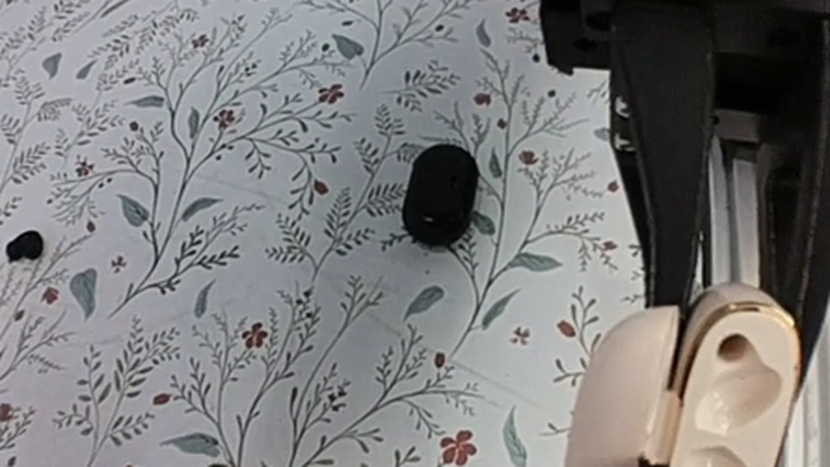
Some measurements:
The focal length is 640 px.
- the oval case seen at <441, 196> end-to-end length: 6.3 cm.
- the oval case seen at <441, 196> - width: 3.8 cm.
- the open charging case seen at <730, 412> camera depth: 10.2 cm.
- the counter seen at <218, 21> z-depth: 48.2 cm.
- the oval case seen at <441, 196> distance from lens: 35.7 cm.
